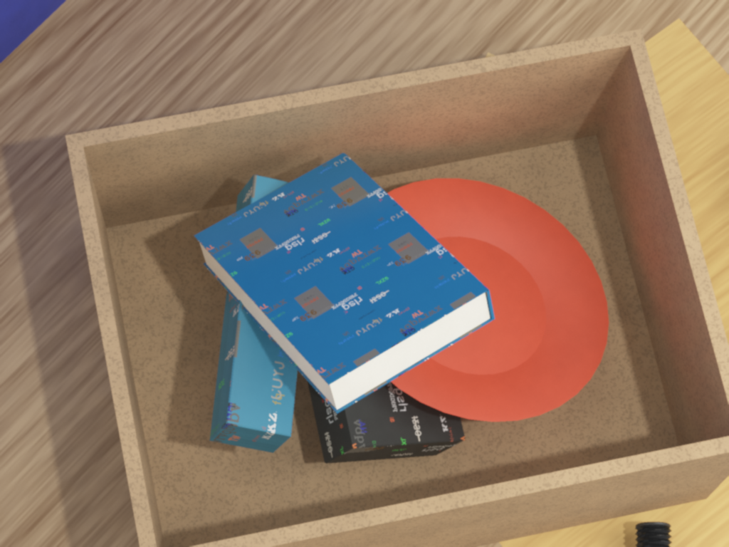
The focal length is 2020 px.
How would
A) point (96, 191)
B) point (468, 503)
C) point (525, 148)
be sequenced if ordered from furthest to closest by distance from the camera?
point (525, 148)
point (96, 191)
point (468, 503)

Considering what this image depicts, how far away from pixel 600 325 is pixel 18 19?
493mm

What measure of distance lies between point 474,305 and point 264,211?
17.5 centimetres

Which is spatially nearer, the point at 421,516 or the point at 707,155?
the point at 421,516

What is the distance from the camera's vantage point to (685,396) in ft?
4.667

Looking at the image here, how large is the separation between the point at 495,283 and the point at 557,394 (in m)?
0.101

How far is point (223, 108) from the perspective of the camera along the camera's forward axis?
1364 mm

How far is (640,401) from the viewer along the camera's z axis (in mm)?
1483

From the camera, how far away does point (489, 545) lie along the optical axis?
1.450 meters

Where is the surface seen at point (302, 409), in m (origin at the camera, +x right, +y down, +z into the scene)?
(-0.045, 0.099, 1.473)

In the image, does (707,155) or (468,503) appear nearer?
(468,503)

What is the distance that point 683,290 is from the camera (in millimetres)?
1373

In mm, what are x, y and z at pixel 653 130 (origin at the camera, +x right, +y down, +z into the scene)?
(196, -97, 1368)

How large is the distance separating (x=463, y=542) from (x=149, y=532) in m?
0.252

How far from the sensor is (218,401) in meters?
1.356

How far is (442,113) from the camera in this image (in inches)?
56.47

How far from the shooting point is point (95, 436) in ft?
4.810

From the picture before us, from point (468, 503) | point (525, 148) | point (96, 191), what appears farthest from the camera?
point (525, 148)

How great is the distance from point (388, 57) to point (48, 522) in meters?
0.440

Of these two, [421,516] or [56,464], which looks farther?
[56,464]

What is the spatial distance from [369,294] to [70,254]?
0.301m

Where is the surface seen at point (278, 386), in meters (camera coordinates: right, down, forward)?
(-0.057, 0.075, 1.346)

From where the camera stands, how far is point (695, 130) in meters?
1.553
